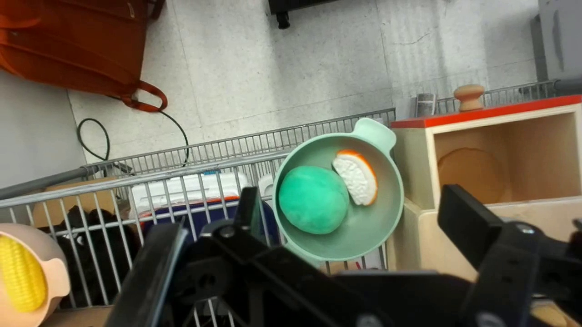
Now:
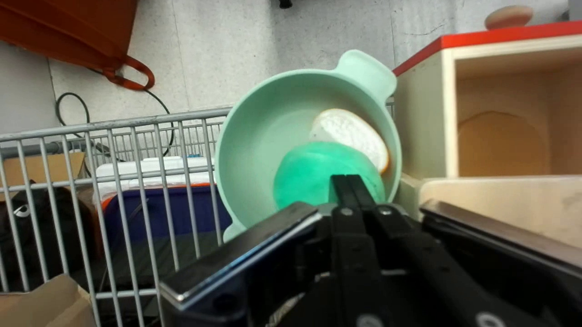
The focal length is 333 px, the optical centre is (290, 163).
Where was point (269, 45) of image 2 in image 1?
[270, 62]
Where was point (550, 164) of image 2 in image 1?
[510, 186]
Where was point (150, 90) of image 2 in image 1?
[164, 110]
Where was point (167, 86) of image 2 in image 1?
[179, 106]
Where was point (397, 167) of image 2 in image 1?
[400, 194]
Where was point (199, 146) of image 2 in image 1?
[214, 161]
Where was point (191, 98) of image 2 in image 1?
[202, 116]
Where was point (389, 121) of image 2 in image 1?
[393, 165]
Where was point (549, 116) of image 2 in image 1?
[506, 148]
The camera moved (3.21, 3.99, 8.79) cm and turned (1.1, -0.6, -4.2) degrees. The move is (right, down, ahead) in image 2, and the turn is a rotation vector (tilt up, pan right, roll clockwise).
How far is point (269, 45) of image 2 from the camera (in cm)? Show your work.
In image 1: (270, 62)
Lens distortion: small
With the camera's turn undone = (270, 62) rotated by (-1.1, 0.6, 4.2) degrees = (281, 68)
Disparity in y = 68 - 45 = 23 px
Pixels from centre = 68 - 163 = -95 px
Depth = (focal length * move down - pixels from centre * move ahead) / disparity = (333 * 3.99 - (-95) * 8.79) / 23 = (1328.67 - (-835.05)) / 23 = 2163.72 / 23 = 94.1 cm
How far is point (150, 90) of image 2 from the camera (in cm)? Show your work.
In image 1: (164, 110)
Lens distortion: small
With the camera's turn undone = (164, 110) rotated by (-1.1, 0.6, 4.2) degrees = (172, 108)
Disparity in x = 172 - 150 = 22 px
Pixels from centre = 172 - 290 = -118 px
Depth = (focal length * move right - pixels from centre * move ahead) / disparity = (333 * 3.21 - (-118) * 8.79) / 22 = (1068.93 - (-1037.22)) / 22 = 2106.15 / 22 = 95.7 cm
